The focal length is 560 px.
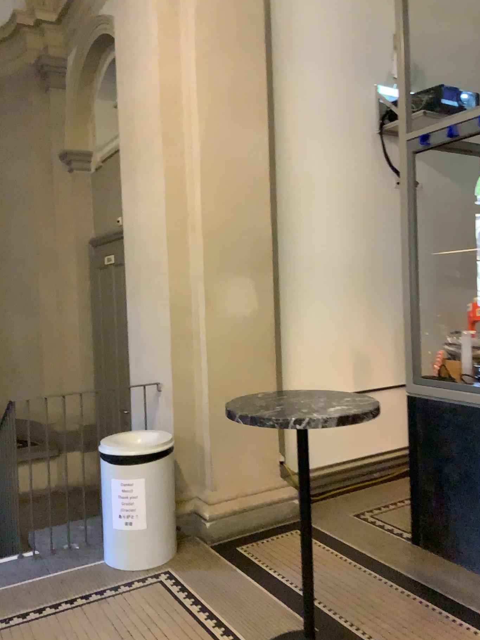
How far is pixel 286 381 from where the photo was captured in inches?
173

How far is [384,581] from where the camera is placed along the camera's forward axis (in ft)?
10.1

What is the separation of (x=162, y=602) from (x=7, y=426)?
159 cm

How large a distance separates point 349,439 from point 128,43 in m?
3.53

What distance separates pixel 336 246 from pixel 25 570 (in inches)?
126

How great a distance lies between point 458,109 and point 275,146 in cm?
148

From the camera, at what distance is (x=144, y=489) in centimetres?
330

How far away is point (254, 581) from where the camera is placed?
10.1 ft

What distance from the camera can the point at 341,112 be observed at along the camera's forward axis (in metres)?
4.68

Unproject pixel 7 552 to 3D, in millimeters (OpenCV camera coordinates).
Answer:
(-1519, 1515, 3684)

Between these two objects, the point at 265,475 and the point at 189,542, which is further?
the point at 265,475

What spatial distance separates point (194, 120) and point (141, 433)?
2057mm

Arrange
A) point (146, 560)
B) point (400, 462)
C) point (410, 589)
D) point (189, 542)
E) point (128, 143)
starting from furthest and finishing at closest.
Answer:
1. point (400, 462)
2. point (128, 143)
3. point (189, 542)
4. point (146, 560)
5. point (410, 589)

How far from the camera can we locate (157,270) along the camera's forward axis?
12.6ft

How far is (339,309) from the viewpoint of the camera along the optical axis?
467 centimetres

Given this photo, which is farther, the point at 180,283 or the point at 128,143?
the point at 128,143

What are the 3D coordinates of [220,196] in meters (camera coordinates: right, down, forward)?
(-0.13, -0.82, 3.74)

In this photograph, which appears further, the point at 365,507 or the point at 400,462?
the point at 400,462

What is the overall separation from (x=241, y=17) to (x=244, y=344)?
223cm

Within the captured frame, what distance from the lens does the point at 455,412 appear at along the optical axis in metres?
3.18

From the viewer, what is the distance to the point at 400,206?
4.69 meters

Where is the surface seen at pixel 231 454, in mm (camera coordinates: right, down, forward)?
(-60, 912, 3825)

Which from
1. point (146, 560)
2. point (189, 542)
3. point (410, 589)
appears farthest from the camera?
point (189, 542)
